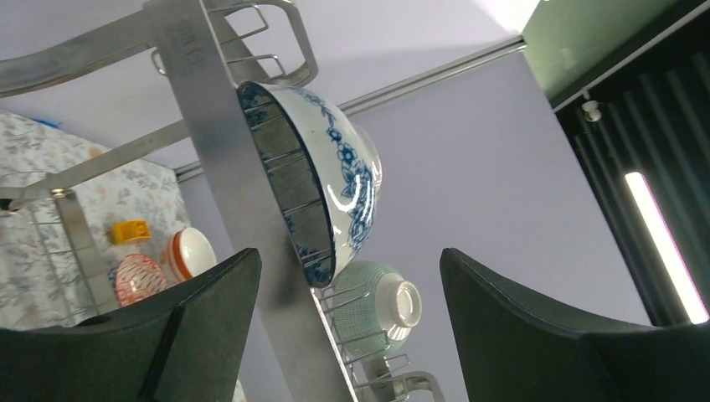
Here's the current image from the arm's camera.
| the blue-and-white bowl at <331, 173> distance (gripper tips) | 0.03 meters |
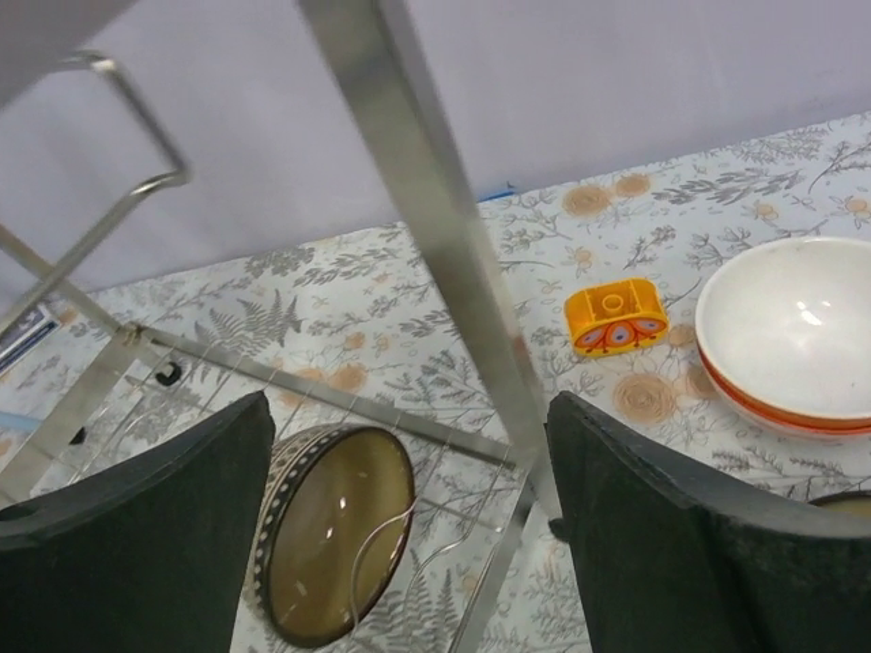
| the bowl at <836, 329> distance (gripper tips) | 0.31 meters |
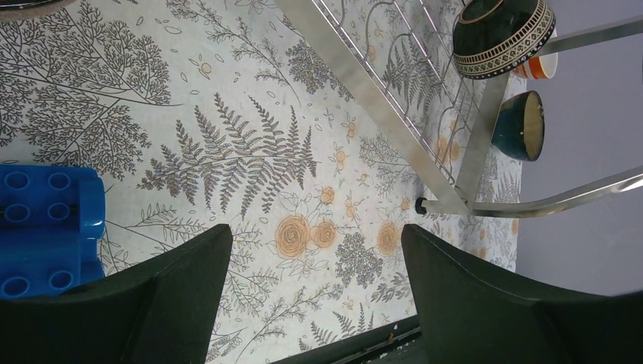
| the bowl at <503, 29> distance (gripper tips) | 0.34 meters |
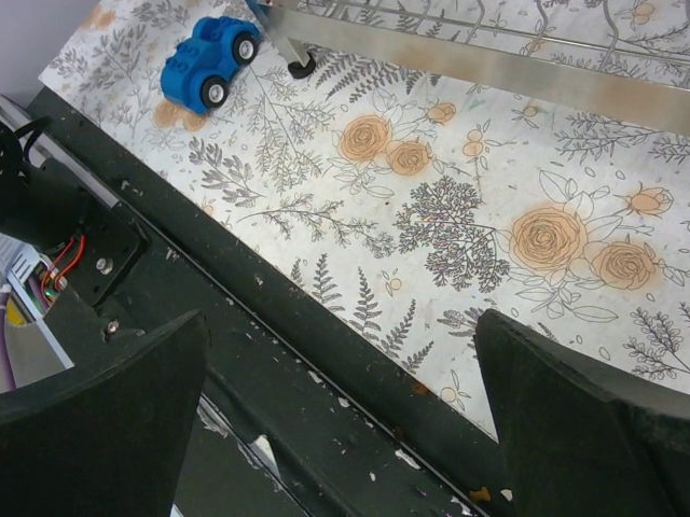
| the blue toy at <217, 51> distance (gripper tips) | 0.34 meters |
